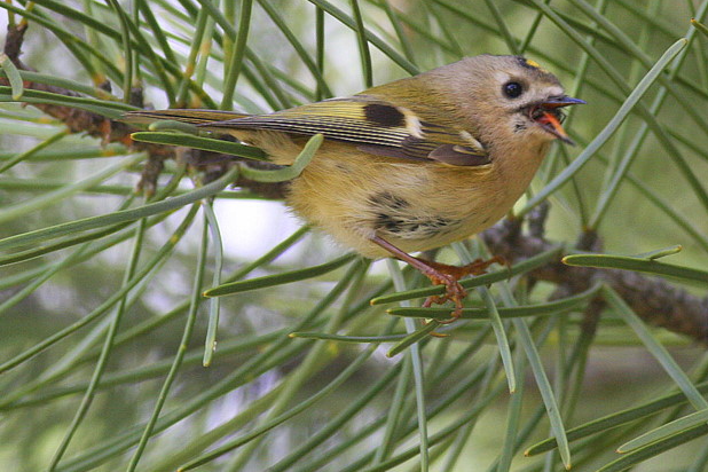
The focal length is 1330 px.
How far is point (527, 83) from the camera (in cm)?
28.8
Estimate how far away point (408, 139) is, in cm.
26.8
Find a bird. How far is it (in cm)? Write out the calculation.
Location: (411, 157)
Edges: (130, 123), (569, 140)
Apparent size = √((569 - 130)² + (140 - 123)²) = 439 px
Actual size ≈ 8.5 cm
Distance = focal length × actual size / apparent size = 1330 × 8.5 / 439 = 25.8 cm
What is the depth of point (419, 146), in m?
0.266
